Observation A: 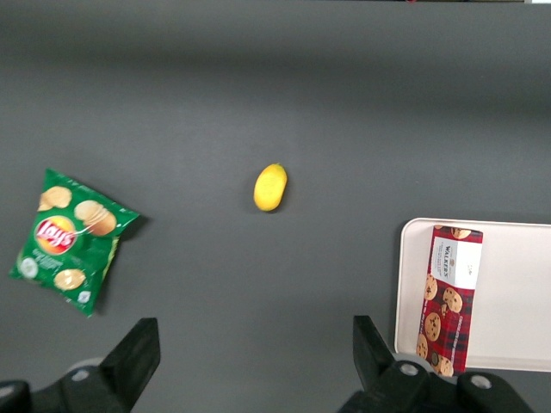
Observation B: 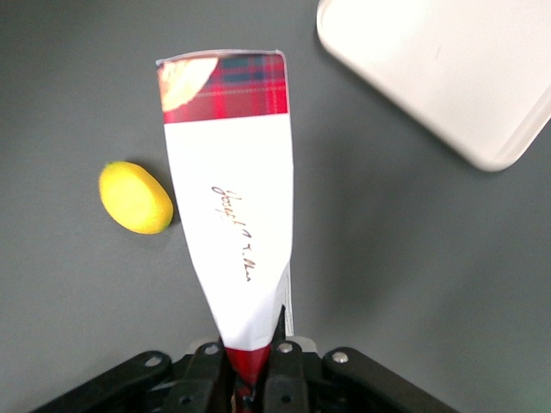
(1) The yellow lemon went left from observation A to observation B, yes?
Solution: yes
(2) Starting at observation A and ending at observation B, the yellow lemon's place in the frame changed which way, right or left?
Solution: left
